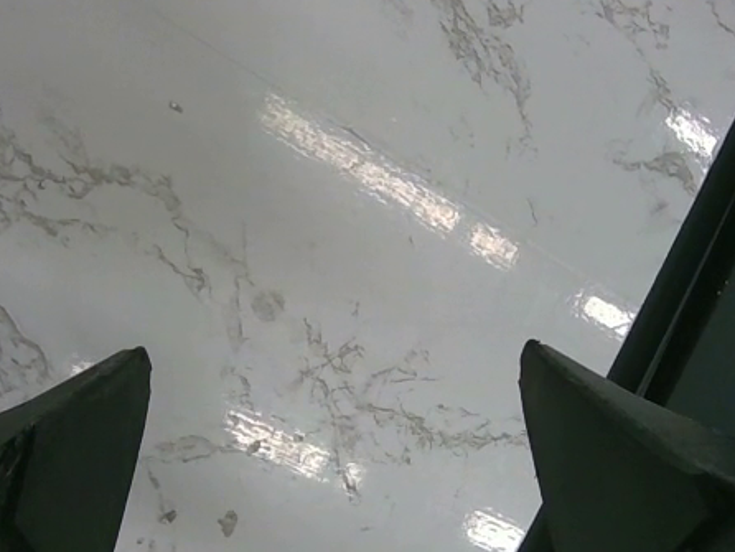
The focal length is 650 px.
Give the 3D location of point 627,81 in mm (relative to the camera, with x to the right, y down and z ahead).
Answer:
(123, -92, 311)

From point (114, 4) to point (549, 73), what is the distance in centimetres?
18.6

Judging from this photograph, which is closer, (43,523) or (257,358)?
(43,523)

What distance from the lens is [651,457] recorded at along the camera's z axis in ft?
0.292

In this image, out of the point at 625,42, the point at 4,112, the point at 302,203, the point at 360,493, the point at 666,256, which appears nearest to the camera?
the point at 4,112

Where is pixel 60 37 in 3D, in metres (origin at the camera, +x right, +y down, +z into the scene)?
(-0.111, -0.087, 0.229)

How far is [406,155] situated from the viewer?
278mm

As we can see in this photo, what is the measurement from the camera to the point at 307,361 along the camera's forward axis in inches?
10.71

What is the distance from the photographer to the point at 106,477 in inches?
4.71

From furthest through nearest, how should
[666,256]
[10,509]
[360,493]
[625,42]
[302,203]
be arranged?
[666,256] → [625,42] → [360,493] → [302,203] → [10,509]

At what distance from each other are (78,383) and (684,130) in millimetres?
310

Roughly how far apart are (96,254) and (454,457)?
0.590 ft

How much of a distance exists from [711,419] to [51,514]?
13.35 inches

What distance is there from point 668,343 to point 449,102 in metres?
0.170

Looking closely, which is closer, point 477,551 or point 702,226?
point 477,551

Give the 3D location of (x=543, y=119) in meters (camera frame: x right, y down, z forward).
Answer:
(0.079, -0.071, 0.298)

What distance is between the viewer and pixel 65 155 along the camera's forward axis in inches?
9.17

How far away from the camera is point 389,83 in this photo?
27.2cm

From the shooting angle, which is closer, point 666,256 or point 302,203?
point 302,203

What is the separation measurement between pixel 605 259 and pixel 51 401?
271 mm

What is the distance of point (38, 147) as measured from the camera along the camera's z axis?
0.754 feet

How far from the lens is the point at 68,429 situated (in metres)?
0.102

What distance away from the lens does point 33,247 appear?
0.763ft
